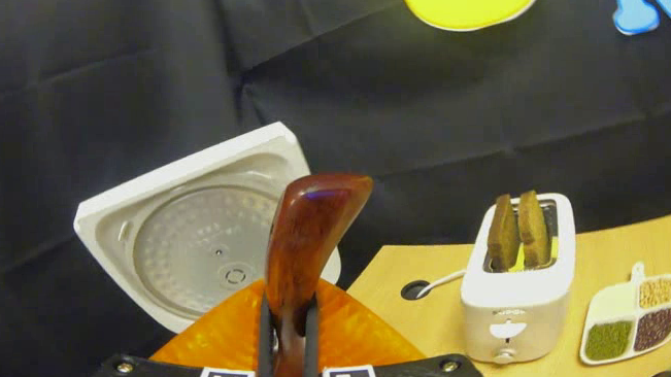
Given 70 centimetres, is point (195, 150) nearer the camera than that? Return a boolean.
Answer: False
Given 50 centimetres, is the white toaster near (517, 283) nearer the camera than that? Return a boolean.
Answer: True
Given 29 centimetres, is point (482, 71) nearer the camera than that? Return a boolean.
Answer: False
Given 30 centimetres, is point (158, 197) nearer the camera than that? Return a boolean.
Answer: False
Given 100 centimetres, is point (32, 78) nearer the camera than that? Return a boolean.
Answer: True
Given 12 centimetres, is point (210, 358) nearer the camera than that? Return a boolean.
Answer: True
